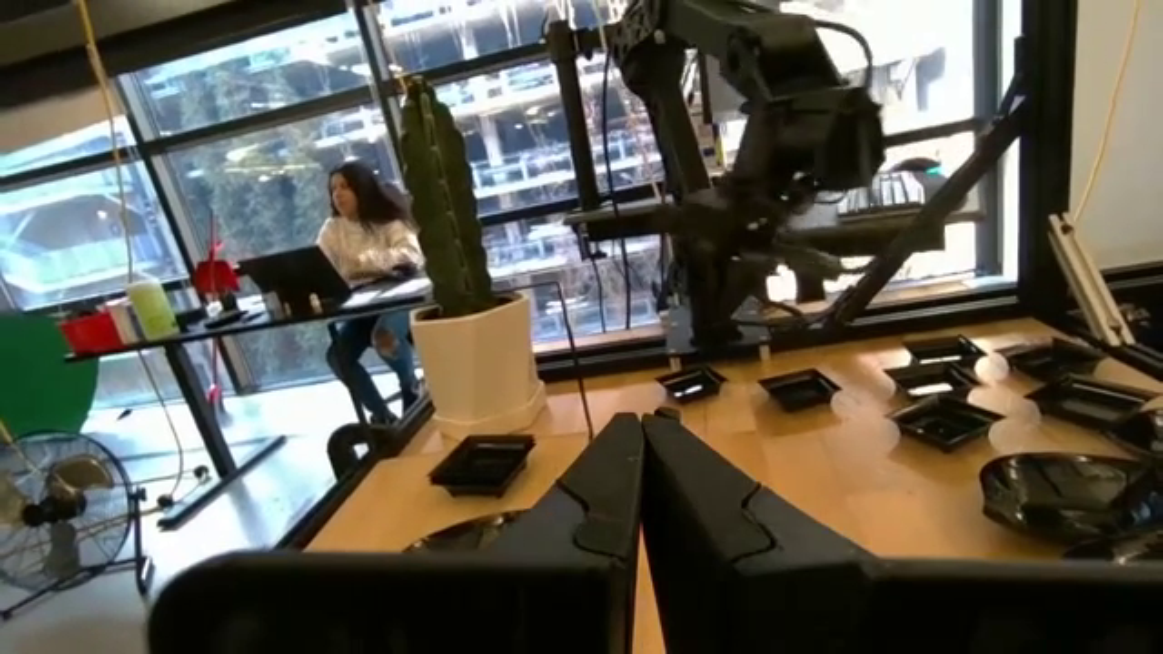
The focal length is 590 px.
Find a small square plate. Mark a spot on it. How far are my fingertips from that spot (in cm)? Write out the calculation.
Where the fingertips would meet: at (641, 435), depth ≈ 11.0 cm
Small square plate: at (802, 389), depth ≈ 59.7 cm
Forward = object depth - fingertip depth = 59.7 - 11.0 = 48.7 cm
Right of the fingertips ≈ 20.8 cm
Down from the fingertips ≈ 3.9 cm
Total distance = sqrt(forward^2 + right^2 + down^2) = sqrt(48.7^2 + 20.8^2 + 3.9^2) = 53.1 cm
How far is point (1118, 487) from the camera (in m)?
0.353
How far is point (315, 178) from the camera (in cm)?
326.8
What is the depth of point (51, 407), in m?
2.375
